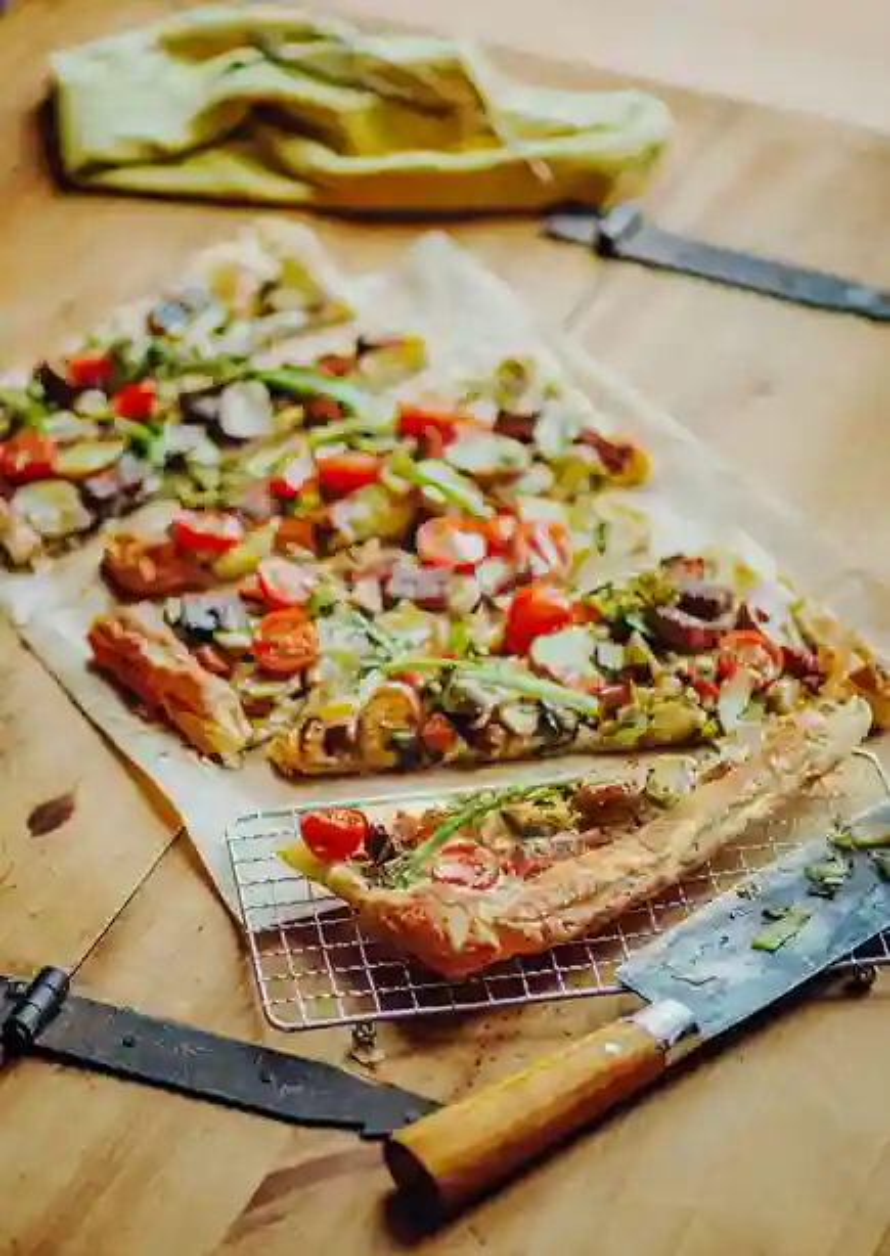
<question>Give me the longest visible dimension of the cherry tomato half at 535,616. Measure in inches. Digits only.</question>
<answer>1.2</answer>
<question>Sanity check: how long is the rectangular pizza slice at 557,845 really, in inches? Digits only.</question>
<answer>7.4</answer>
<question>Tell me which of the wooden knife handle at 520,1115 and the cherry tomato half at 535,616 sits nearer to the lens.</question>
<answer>wooden knife handle</answer>
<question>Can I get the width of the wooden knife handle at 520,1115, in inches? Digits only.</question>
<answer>1.0</answer>
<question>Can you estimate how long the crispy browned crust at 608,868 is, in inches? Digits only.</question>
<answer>6.9</answer>
